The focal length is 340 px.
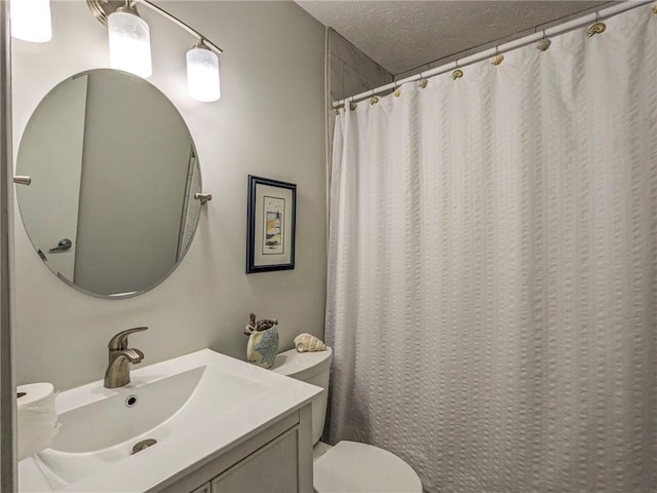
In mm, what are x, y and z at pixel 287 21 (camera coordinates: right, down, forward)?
(-191, -1060, 1610)

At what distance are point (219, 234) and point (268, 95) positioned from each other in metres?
0.67

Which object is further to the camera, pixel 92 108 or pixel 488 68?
pixel 488 68

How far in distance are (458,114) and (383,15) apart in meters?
0.76

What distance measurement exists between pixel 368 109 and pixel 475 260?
896 millimetres

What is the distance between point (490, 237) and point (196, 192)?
3.68ft

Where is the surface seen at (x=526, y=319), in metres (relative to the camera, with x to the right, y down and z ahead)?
(0.72, 0.27, 1.25)

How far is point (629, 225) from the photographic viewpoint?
1086 millimetres

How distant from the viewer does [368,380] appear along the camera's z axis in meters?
1.65

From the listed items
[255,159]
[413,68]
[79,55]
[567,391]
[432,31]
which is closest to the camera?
[79,55]

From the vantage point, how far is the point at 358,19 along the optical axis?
1759mm

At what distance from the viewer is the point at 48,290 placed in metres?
0.90

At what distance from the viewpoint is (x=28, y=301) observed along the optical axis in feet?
2.83

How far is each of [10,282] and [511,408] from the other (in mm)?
1491

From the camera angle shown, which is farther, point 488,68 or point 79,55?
point 488,68

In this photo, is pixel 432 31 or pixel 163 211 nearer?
pixel 163 211

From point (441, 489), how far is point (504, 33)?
7.64ft

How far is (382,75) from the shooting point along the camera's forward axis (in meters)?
2.30

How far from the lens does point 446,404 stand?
1.42 m

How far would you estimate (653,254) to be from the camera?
3.48 ft

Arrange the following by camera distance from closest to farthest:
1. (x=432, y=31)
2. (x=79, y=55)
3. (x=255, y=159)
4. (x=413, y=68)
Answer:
(x=79, y=55), (x=255, y=159), (x=432, y=31), (x=413, y=68)

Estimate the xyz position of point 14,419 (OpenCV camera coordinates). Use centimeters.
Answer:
(-25, 14, 27)

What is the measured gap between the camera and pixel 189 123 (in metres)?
1.20
